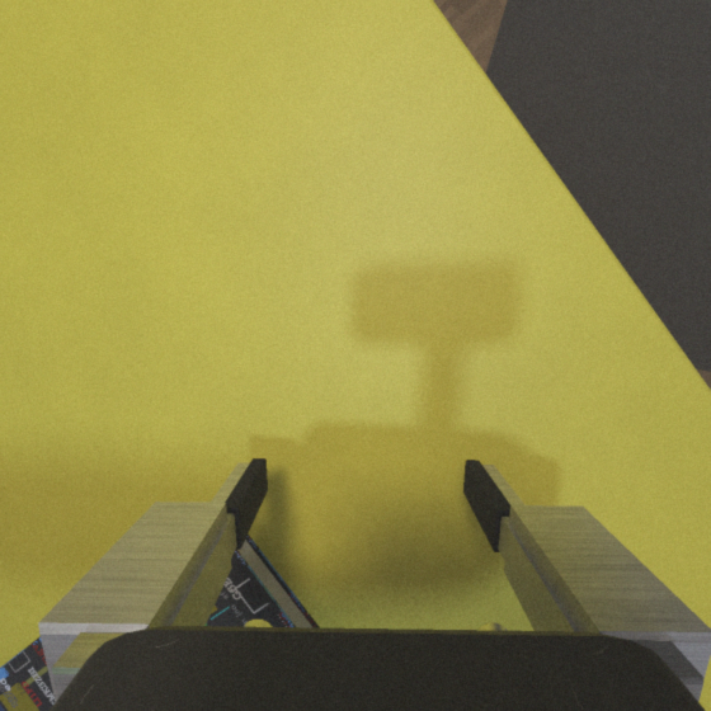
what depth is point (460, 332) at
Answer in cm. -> 11.9
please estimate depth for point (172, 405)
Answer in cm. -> 14.2
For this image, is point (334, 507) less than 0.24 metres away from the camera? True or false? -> true
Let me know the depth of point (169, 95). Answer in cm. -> 12.9
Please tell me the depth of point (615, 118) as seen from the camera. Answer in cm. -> 36.7
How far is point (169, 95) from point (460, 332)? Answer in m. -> 0.148
